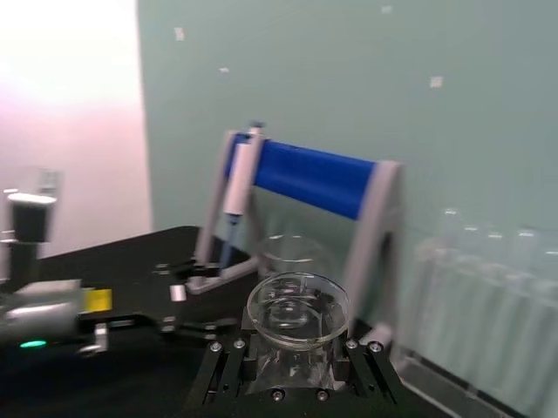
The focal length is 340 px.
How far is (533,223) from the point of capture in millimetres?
356

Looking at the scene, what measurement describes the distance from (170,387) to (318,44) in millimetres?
506

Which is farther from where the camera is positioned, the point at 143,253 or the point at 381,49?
the point at 143,253

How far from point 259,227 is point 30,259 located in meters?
0.43

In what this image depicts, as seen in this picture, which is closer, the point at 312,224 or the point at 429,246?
the point at 429,246

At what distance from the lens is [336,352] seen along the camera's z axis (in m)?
0.14

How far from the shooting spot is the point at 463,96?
1.249ft

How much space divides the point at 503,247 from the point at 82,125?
95.6 centimetres

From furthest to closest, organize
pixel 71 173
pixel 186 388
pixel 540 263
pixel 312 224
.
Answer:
pixel 71 173, pixel 312 224, pixel 186 388, pixel 540 263

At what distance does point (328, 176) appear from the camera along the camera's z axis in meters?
0.42

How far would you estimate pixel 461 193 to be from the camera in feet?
1.32

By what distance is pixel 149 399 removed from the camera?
15.12 inches

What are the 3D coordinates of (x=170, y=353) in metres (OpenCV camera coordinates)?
(-0.141, 0.191, 0.452)

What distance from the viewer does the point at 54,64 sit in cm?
81.7

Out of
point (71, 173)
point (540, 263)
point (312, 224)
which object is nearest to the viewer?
point (540, 263)

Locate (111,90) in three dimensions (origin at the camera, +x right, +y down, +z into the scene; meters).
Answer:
(-0.443, -0.319, 0.913)

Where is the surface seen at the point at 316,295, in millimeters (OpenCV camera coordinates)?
(19, 41, 161)

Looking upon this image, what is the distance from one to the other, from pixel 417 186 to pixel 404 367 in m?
0.24

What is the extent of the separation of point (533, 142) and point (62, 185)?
1.00 meters

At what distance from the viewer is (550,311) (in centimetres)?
35.7

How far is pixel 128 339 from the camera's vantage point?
47.2cm

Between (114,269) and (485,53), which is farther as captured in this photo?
(114,269)

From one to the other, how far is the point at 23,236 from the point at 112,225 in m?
0.85
